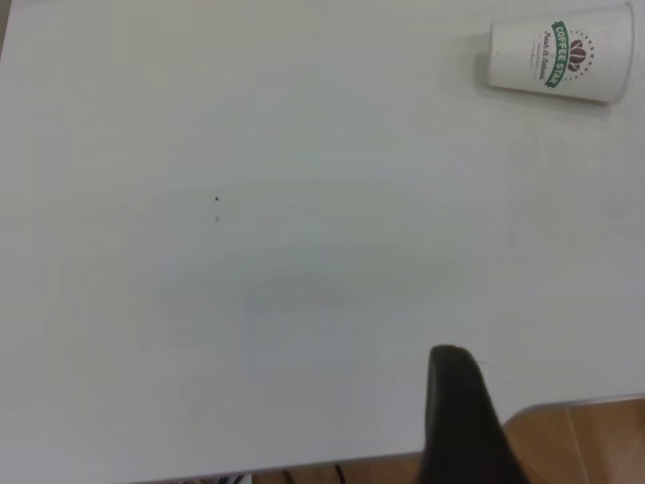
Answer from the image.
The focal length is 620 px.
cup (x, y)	(559,52)
